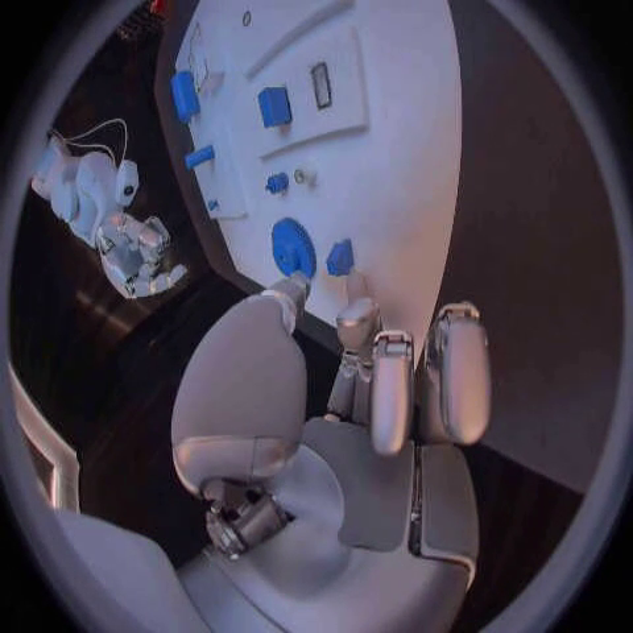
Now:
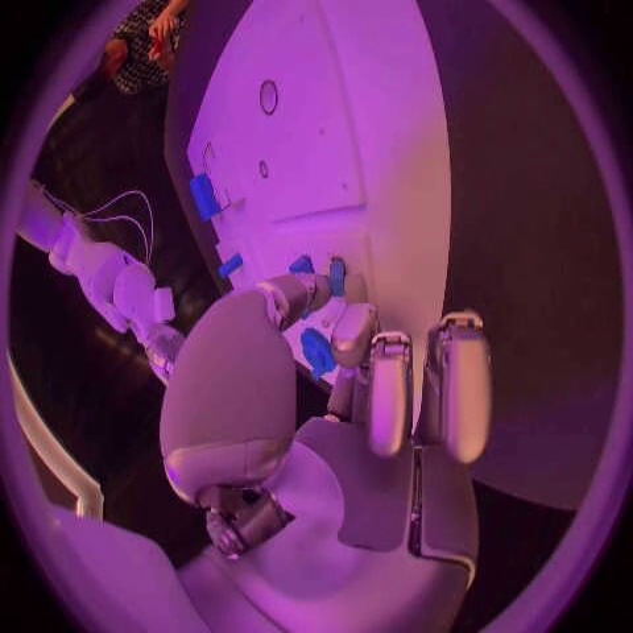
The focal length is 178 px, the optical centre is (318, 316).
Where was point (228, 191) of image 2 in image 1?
[208, 62]
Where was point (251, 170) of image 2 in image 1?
[235, 33]
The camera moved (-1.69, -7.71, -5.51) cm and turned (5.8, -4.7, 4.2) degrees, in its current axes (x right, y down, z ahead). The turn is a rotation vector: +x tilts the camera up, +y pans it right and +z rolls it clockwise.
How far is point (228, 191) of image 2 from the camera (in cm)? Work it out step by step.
Match in image 1: (208, 62)
Lens distortion: too large to triangulate
Depth by eye ≈ 17.7 cm
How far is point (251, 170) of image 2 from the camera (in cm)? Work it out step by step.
Match in image 1: (235, 33)
Lens distortion: too large to triangulate
Depth by eye ≈ 15.1 cm
